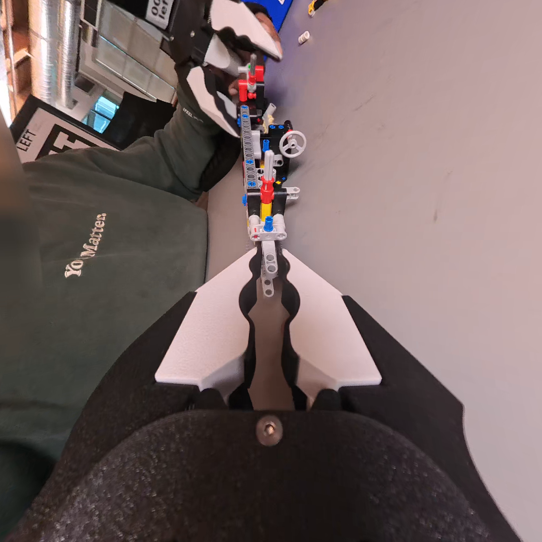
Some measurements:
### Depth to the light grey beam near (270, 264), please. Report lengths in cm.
About 13.9 cm.

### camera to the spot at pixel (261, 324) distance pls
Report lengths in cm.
About 21.1 cm.

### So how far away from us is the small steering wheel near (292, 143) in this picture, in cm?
About 19.2 cm.

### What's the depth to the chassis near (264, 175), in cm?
About 14.1 cm.

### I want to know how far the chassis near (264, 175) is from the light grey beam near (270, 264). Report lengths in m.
About 0.055 m.

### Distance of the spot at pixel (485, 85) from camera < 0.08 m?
No.

